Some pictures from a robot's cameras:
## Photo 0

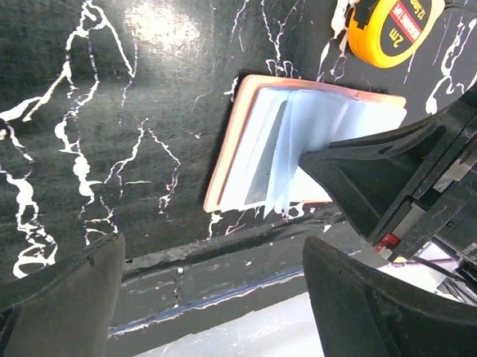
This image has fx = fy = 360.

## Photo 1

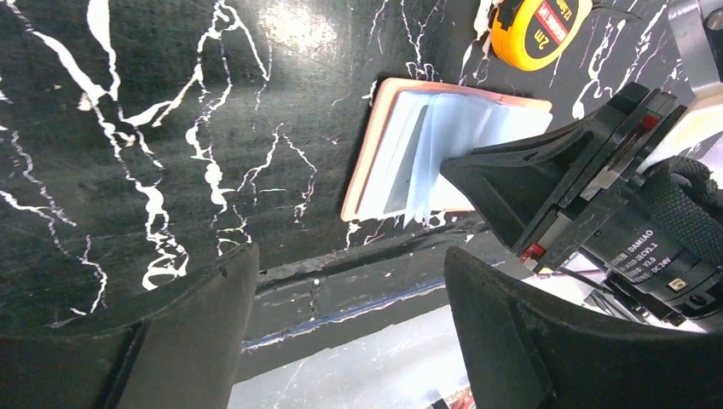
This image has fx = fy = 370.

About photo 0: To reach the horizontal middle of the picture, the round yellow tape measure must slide left.
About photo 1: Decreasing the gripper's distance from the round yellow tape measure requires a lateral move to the right.
